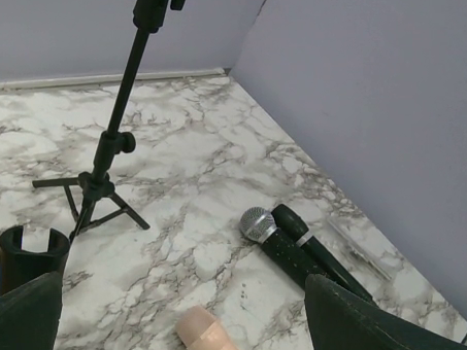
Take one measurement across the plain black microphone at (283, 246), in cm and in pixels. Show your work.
Real size ≈ 4.1 cm
Opposite edges: (271, 258), (291, 239)
Size in the image = √((291 - 271)² + (258 - 239)²) = 28 px
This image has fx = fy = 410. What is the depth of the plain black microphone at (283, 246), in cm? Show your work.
Distance from the camera = focal length × real size / size in the image = 410 × 4.1 / 28 = 60.0 cm
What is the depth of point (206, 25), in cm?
80.7
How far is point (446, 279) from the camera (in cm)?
75.3
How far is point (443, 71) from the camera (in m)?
0.663
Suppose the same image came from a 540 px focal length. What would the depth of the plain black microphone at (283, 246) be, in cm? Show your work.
Distance from the camera = focal length × real size / size in the image = 540 × 4.1 / 28 = 79.1 cm
